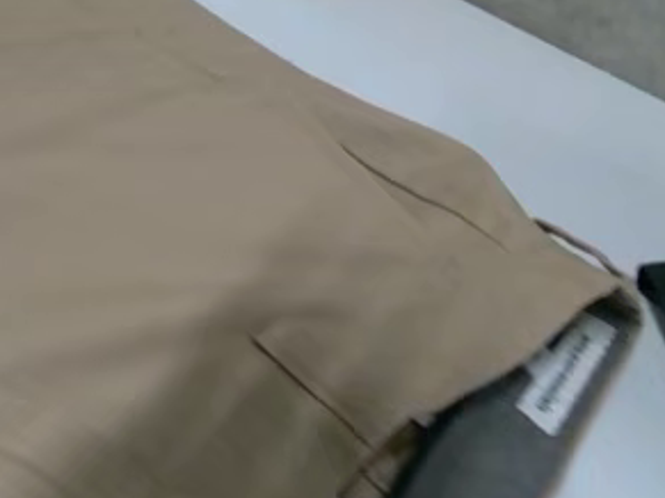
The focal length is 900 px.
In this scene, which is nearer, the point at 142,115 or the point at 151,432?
the point at 151,432

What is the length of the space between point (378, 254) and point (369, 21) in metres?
0.314

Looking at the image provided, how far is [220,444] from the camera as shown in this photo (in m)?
0.275

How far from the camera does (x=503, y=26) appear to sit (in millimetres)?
714

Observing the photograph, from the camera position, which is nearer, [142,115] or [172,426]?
[172,426]

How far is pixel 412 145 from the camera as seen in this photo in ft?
1.411

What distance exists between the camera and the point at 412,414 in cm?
31.2

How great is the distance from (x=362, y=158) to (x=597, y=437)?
15.6 centimetres

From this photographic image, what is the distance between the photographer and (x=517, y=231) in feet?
1.258

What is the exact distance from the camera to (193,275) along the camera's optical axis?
324mm

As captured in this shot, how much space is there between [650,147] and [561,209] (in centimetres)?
15.0

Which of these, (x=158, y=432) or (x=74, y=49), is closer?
(x=158, y=432)

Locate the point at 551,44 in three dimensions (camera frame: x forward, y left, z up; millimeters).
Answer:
(734, -176, 166)

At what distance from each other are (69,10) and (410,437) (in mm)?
288

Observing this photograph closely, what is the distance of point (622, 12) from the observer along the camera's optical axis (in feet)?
2.308

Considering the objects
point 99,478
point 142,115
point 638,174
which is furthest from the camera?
point 638,174

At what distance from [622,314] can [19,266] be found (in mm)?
251

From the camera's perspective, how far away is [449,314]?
0.344 meters

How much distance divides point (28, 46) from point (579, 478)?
0.308 m

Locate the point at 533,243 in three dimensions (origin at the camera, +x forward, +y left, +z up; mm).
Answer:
(379, -82, 3)

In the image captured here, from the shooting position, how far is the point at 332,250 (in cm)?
35.4

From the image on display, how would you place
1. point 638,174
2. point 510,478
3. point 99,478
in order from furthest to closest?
1. point 638,174
2. point 510,478
3. point 99,478

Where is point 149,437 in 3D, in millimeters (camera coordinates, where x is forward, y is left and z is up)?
(267, 54, -56)
